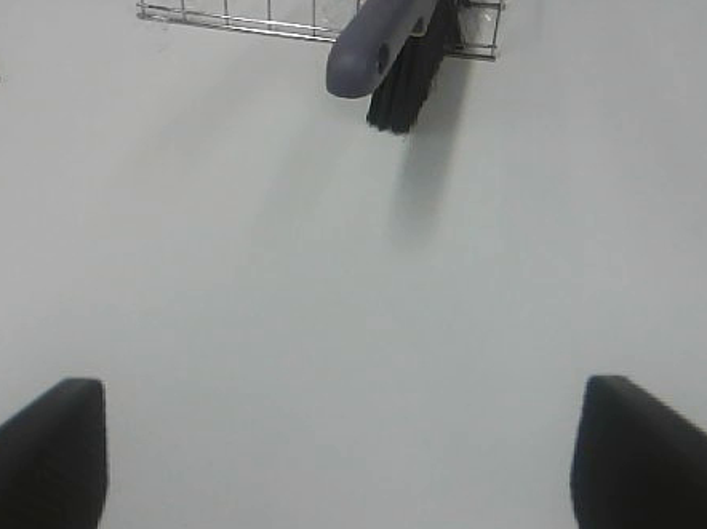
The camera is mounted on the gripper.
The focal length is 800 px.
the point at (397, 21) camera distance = 432 mm
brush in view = Yes
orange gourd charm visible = No
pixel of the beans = No beans in view
